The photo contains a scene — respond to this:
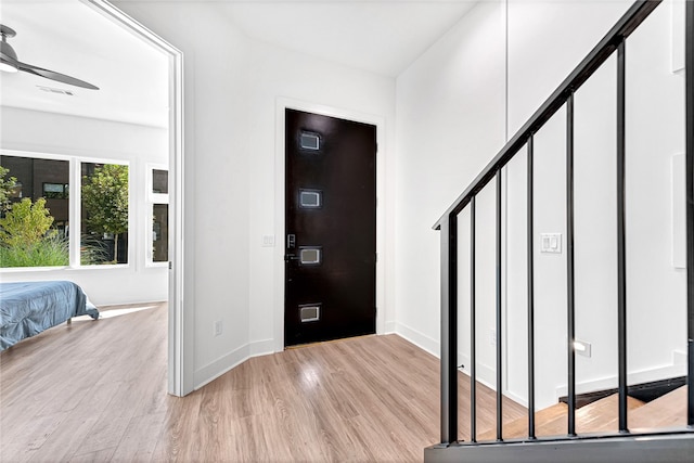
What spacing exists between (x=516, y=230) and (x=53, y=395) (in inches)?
124

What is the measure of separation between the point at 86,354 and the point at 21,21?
2.66 m

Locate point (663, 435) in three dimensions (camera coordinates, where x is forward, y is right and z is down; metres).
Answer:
(0.59, 0.58, 0.38)

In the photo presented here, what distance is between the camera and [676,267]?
139 cm

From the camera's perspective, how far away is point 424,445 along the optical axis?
5.20ft

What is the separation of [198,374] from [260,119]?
204cm

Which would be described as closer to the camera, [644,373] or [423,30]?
[644,373]

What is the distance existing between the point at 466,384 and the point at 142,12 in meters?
3.12

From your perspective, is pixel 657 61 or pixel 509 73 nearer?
pixel 657 61

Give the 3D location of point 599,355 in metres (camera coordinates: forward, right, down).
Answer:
(1.60, 1.27, 0.62)

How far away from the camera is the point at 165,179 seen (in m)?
4.95

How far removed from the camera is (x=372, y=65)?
3129mm

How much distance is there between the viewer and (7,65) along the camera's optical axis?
7.79 ft

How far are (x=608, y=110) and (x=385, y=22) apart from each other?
5.71 ft

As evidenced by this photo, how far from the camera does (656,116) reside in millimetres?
1406

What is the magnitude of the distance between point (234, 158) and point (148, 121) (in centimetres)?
300

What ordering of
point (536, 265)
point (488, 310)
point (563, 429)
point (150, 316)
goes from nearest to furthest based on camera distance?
1. point (563, 429)
2. point (536, 265)
3. point (488, 310)
4. point (150, 316)

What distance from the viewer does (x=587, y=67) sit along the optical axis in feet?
2.47

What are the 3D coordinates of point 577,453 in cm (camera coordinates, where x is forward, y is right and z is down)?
(74, 54, 52)

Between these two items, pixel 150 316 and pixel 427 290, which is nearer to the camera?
pixel 427 290

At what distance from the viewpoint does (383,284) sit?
10.8 feet

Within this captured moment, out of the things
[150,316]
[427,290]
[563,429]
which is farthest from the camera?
[150,316]

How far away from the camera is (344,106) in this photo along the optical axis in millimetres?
3119
